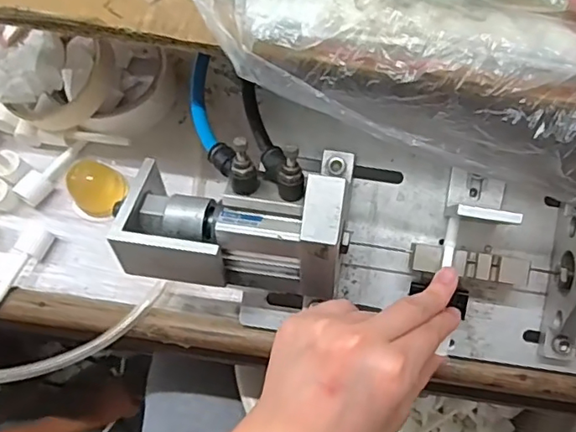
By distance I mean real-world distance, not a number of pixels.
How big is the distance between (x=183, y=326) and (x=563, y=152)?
0.863 feet

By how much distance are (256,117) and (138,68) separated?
17.1cm

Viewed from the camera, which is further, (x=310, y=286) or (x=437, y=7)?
(x=310, y=286)

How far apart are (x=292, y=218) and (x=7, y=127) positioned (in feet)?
0.863

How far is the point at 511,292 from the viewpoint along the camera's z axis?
339 millimetres

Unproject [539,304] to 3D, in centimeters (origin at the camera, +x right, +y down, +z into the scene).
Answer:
(16.4, 5.7, 33.5)

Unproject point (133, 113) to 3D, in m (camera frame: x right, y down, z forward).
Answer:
(-0.110, -0.074, 0.423)

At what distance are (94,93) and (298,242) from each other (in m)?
0.204

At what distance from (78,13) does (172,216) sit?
113 millimetres

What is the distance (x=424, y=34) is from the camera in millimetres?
248

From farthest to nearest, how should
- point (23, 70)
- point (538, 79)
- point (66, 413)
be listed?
point (66, 413), point (23, 70), point (538, 79)

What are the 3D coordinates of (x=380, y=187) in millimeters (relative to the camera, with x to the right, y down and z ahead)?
(61, -19, 354)

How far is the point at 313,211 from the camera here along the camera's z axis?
29.1 cm

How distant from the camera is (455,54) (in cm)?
24.3

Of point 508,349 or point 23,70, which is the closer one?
point 508,349

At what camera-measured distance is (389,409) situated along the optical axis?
0.791 ft

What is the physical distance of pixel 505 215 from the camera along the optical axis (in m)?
0.284

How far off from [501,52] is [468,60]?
0.017 meters

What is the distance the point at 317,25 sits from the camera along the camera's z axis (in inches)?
10.26

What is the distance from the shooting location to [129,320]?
1.242 ft

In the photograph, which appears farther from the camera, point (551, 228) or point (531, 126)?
point (551, 228)

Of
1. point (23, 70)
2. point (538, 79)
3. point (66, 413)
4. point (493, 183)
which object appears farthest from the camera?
point (66, 413)

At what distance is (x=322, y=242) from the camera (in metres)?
0.291
